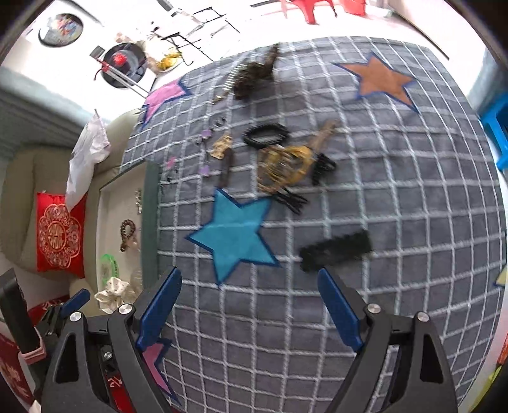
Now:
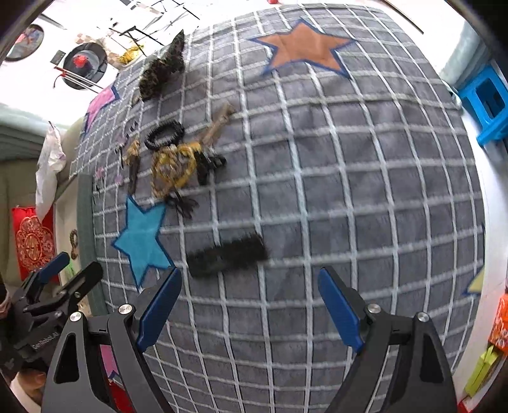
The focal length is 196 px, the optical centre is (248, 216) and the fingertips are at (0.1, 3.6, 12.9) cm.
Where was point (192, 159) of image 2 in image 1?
[307, 160]
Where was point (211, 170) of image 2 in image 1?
[321, 173]
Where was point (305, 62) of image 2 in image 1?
[385, 94]
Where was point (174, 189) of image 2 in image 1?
[283, 186]
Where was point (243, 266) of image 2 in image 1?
[351, 258]
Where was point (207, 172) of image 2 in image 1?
[316, 174]
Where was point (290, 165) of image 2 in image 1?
[386, 177]
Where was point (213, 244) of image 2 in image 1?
[323, 238]
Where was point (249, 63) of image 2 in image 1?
[340, 86]
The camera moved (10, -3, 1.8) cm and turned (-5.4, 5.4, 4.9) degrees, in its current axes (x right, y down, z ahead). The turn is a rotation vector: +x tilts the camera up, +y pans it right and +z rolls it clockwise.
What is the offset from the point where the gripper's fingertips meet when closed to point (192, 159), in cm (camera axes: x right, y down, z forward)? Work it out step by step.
Same point in image 1: (307, 160)
Lens distortion: small
With the camera's turn undone = (307, 160) rotated by (5.4, -5.4, -4.9) degrees = (283, 137)
Disparity in x = 283 − 192 = 91 px
Pixels from centre = 283 − 248 = 35 px
Depth = (focal length × move right − pixels from centre × move ahead) / disparity = (196 × 10 − 35 × 1.8) / 91 = (1960 − 63) / 91 = 1897 / 91 = 20.8 cm
Right of the camera ≈ -6.3 cm
Down from the camera ≈ -6.5 cm
Offset = (right, down, depth) − fingertips = (-6.3, -6.5, 20.8) − (0.1, 3.6, 12.9) = (-6.4, -10.1, 7.9) cm
Between the fingers? no
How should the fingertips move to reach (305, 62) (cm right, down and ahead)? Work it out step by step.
Same point in image 1: (385, 94)
Lens distortion: too large to triangulate
Depth by eye ≈ 17.5 cm
Right of the camera ≈ 6.9 cm
Down from the camera ≈ -18.7 cm
Offset = (right, down, depth) − fingertips = (6.9, -18.7, 17.5) − (0.1, 3.6, 12.9) = (6.8, -22.3, 4.6) cm
Between the fingers? no
